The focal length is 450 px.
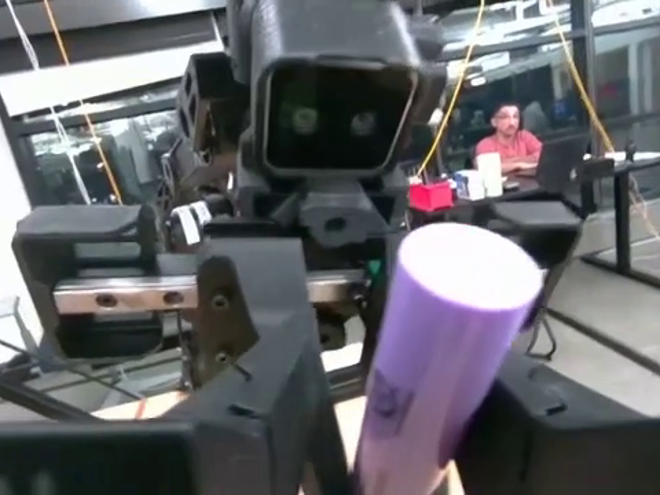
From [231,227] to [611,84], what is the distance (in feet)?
16.405

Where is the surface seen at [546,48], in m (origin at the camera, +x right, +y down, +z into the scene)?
(1.928, -1.770, 3.914)

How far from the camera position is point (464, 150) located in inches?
150.23

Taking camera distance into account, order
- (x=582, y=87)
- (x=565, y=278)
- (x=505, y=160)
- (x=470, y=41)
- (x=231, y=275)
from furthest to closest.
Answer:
(x=582, y=87) > (x=470, y=41) > (x=565, y=278) > (x=505, y=160) > (x=231, y=275)

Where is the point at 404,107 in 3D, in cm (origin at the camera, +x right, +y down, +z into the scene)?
(2.3, -4.3, 13.7)

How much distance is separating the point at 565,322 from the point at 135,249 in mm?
2917

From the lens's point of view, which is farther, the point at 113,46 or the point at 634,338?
the point at 113,46

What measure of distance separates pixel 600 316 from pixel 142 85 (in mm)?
3613

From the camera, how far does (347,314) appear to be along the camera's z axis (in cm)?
16.3

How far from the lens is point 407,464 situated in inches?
3.21

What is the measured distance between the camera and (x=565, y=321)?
2633 mm

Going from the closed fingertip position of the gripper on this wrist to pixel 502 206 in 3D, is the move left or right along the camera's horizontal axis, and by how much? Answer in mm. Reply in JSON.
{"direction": "right", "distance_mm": 50}

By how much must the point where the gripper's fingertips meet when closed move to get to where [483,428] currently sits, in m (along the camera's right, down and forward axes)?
(0.015, 0.012, -0.035)

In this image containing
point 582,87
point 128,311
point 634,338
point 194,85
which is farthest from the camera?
point 582,87

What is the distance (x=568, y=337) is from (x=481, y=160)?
1.108m

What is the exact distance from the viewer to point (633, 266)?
124.23 inches

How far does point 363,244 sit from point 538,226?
0.195 ft

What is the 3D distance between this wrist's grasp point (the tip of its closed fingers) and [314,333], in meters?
0.023

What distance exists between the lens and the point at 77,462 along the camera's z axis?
0.036m

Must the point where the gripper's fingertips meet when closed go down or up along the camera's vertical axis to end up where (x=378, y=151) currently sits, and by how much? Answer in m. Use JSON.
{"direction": "up", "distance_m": 0.050}

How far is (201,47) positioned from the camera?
3524mm

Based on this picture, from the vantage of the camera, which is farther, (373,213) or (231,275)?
(373,213)

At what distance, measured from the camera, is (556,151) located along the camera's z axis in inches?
107.46

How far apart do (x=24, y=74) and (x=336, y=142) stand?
13.241 feet

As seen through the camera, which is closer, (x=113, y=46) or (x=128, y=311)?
(x=128, y=311)

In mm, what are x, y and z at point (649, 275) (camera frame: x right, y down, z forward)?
(2125, 188, 2917)

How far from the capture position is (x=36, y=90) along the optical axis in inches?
129.43
